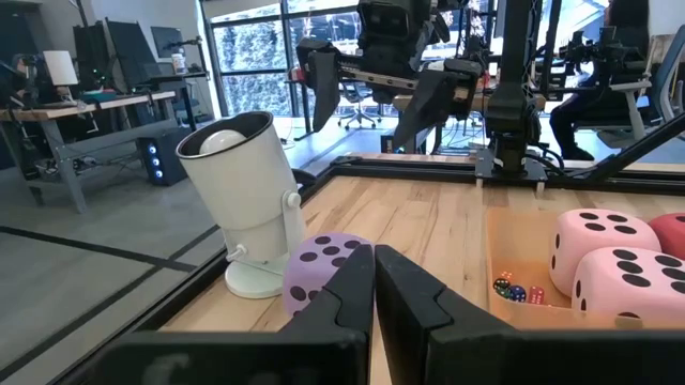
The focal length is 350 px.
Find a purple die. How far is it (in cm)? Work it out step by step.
Position in the image: (317, 260)
Endpoints: (283, 294), (344, 234)
Size in pixels = sqrt((344 - 283)**2 + (294 - 234)**2) = 86 px
True size ~ 8.5 cm
Depth = focal length * true size / size in pixels = 350 * 8.5 / 86 = 34.6 cm
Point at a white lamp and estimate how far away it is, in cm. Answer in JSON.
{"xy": [231, 155], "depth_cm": 32.9}
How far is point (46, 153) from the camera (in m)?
3.097
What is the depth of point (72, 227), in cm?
264.2
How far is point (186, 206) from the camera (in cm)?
288.8
